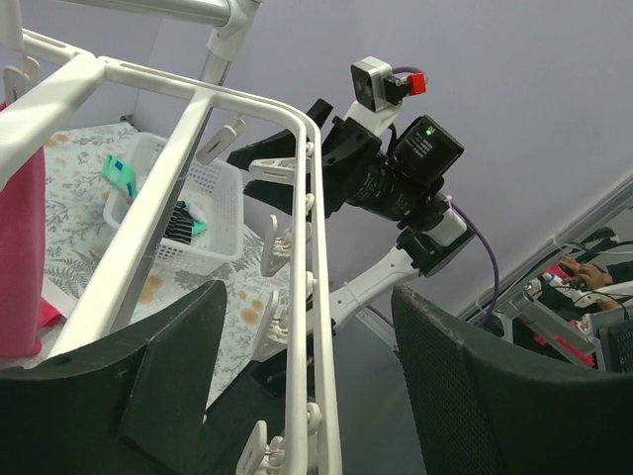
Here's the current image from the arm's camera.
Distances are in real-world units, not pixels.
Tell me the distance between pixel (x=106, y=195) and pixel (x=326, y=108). around 64.8 cm
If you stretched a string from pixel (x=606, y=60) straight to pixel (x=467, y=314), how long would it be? around 54.2 cm
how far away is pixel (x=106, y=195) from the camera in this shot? around 85.0 cm
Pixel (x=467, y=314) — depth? around 88.1 cm
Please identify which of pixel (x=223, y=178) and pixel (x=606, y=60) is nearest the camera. pixel (x=606, y=60)
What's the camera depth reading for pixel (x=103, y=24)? around 85.8 cm
